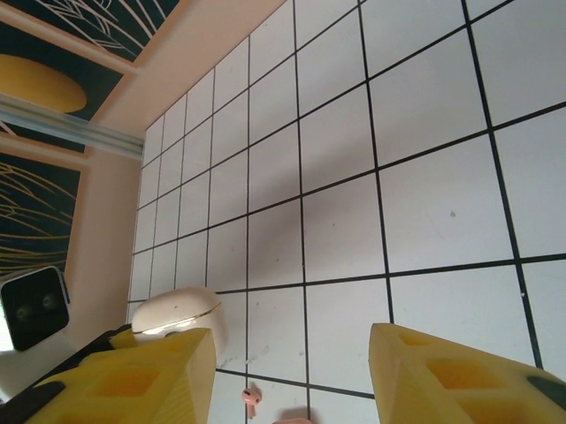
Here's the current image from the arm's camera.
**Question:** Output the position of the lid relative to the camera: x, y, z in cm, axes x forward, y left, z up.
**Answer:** 19.0, 6.0, -5.0

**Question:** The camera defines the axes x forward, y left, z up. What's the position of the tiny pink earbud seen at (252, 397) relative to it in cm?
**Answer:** 39.3, 3.4, -20.5

